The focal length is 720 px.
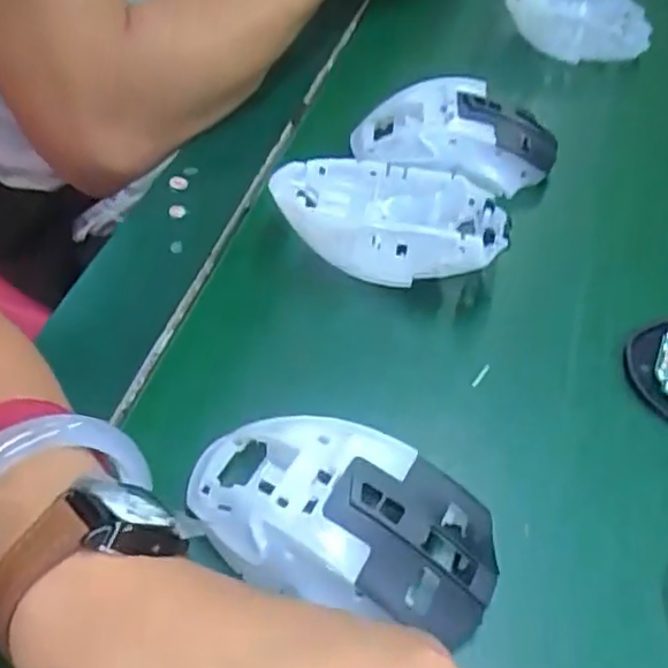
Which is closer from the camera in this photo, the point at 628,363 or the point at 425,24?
the point at 628,363

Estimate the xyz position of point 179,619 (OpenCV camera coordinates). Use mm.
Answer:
(-33, 60, 157)

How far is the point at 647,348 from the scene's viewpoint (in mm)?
336

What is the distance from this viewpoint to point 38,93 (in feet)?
1.212

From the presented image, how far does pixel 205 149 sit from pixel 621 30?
0.300m

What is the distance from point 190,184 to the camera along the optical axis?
408 mm

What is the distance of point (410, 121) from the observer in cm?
40.3

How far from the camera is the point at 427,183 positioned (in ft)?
1.231

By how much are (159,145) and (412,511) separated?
0.837 ft

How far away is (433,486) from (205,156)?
0.833 ft

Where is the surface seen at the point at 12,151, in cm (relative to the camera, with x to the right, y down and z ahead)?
(-24.0, -13.7, 54.5)

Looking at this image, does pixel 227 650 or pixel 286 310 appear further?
pixel 286 310

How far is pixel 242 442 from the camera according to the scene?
28.8cm

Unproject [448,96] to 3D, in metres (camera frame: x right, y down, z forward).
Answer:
(0.065, -0.135, 0.404)

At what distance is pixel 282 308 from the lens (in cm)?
36.6

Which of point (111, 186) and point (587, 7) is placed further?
point (587, 7)

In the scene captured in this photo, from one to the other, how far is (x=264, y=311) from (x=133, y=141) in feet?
0.395

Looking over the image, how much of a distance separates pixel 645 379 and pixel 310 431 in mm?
161

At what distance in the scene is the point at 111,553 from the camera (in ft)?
0.561

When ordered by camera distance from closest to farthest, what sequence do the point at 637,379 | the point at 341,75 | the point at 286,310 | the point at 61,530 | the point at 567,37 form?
the point at 61,530
the point at 637,379
the point at 286,310
the point at 567,37
the point at 341,75

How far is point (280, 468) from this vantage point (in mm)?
269

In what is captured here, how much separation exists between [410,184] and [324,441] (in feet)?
0.537

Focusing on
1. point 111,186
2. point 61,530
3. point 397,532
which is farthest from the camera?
point 111,186
